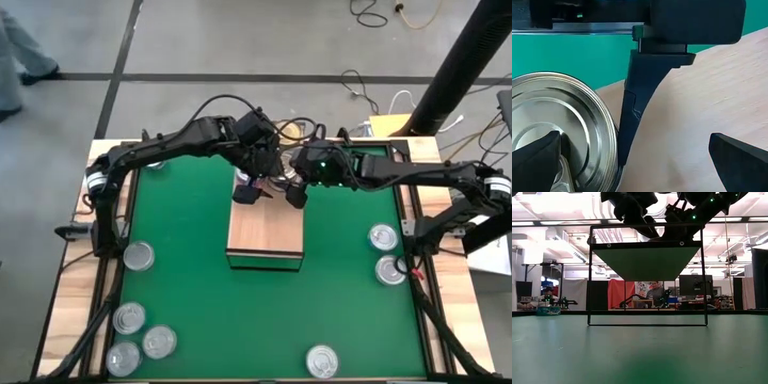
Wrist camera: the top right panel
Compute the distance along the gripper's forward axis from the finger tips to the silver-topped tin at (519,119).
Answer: 1.1 cm.
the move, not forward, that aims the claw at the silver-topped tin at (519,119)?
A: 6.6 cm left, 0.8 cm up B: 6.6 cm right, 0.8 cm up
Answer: A
